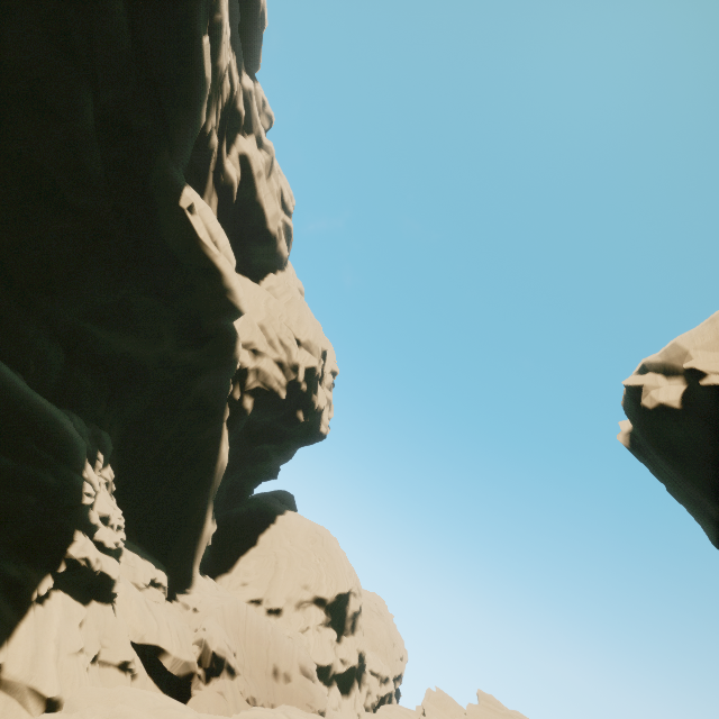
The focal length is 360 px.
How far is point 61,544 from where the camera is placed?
11.7m

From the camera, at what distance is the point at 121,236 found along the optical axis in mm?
16531

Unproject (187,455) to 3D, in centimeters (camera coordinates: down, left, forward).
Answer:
(667, 1197, 2495)

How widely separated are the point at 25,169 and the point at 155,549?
21.0 meters

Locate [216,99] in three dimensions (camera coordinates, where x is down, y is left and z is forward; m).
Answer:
(-21.08, 11.61, 29.14)

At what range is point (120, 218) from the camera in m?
16.8

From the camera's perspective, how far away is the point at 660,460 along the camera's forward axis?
1580cm

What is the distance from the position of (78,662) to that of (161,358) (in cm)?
1515

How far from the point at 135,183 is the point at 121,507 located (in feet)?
58.4

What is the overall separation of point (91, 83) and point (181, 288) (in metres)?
9.53

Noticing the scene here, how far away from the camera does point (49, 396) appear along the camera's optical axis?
591 inches

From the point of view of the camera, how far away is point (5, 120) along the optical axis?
12344 mm

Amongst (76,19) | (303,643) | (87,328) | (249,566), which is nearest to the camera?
(76,19)

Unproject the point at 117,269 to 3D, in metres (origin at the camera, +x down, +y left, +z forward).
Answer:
(-4.26, 11.41, 16.94)

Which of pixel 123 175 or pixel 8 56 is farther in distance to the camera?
pixel 123 175

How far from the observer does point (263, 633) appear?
22.7m

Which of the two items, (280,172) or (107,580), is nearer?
(107,580)

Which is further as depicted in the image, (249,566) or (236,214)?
(236,214)

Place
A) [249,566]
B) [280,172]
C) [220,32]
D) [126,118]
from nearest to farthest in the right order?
[126,118] → [220,32] → [249,566] → [280,172]

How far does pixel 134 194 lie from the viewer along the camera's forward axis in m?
17.6

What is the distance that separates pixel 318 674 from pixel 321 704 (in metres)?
8.19

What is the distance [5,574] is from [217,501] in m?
27.8

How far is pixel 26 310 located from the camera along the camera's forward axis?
14.7 meters
